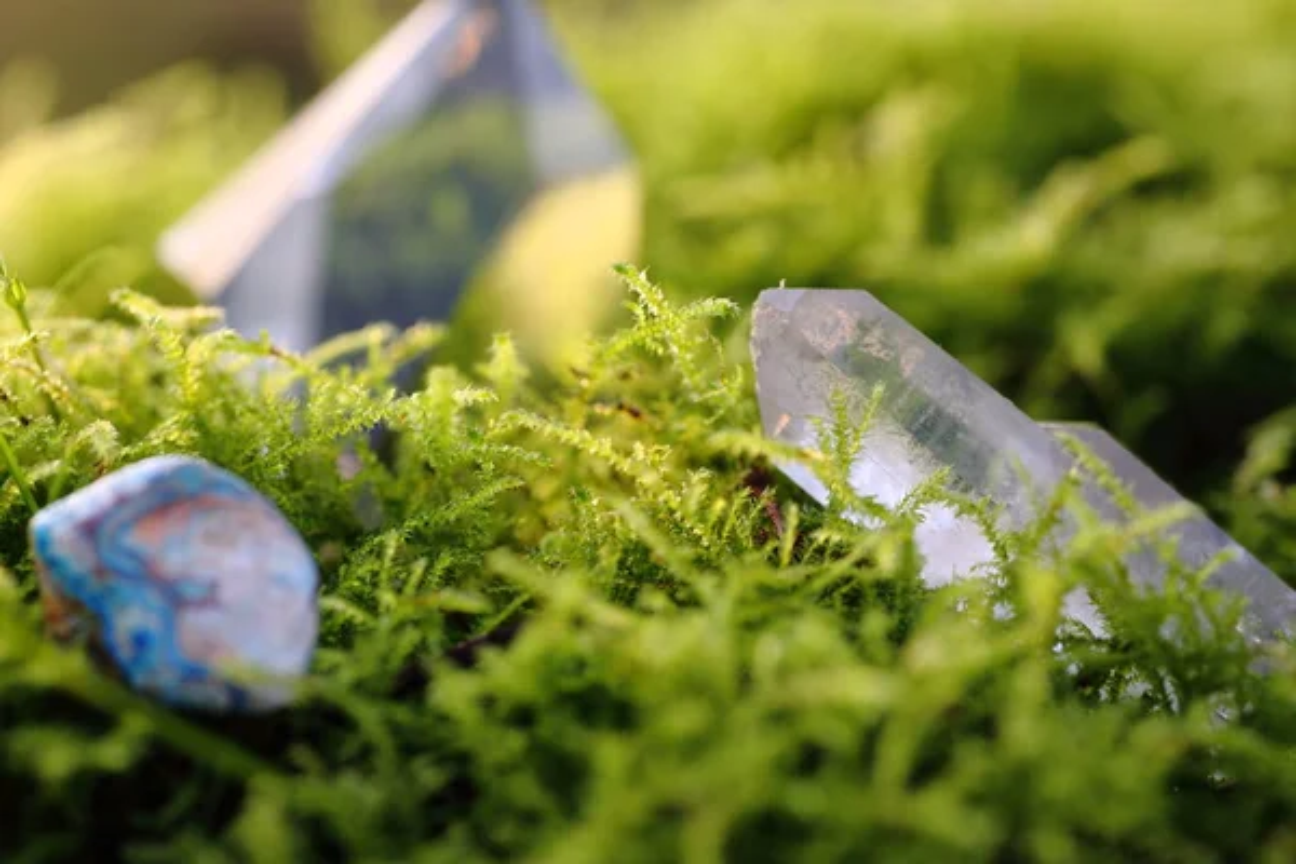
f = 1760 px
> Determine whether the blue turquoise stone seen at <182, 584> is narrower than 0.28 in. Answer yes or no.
No
